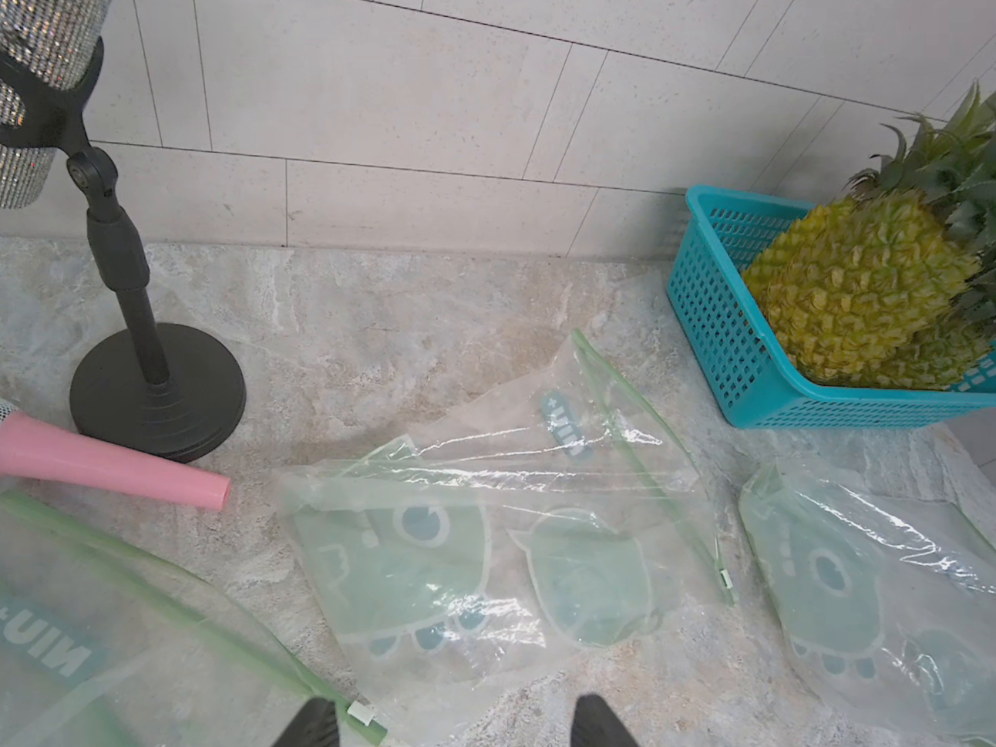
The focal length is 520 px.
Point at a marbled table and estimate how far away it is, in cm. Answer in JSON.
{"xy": [462, 294], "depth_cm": 51.2}
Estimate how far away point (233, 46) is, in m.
0.37
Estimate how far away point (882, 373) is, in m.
0.50
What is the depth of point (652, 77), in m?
0.48
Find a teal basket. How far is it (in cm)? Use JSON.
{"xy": [725, 317], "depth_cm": 50.1}
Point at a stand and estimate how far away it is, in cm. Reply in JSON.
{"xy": [157, 398], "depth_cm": 36.0}
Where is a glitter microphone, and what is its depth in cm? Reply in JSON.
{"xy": [28, 54], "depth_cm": 19.2}
